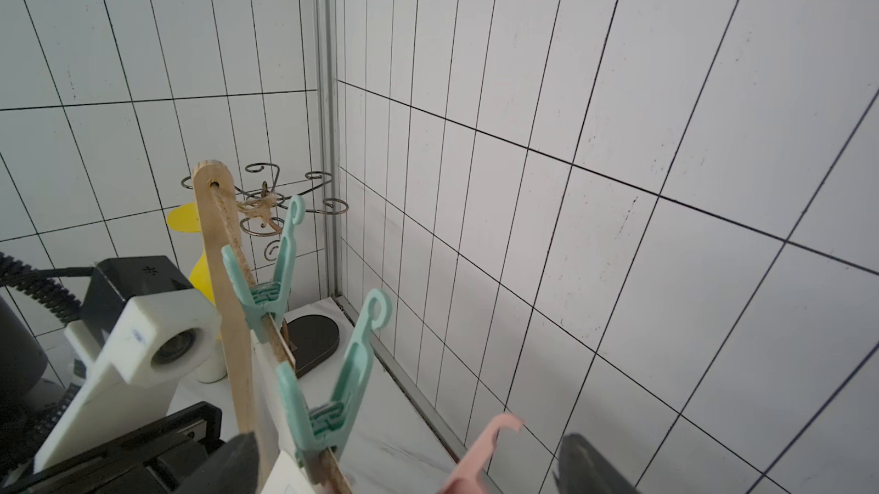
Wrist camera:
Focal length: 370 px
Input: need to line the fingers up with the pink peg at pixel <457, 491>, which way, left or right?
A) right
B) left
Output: A)
